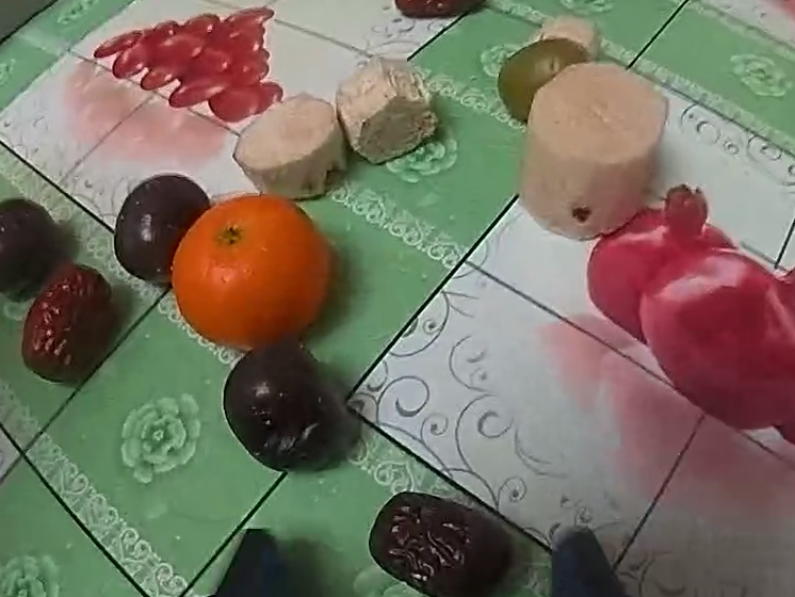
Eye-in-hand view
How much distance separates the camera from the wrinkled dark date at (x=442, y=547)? 11 cm.
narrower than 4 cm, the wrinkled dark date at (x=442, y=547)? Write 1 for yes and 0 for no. 1
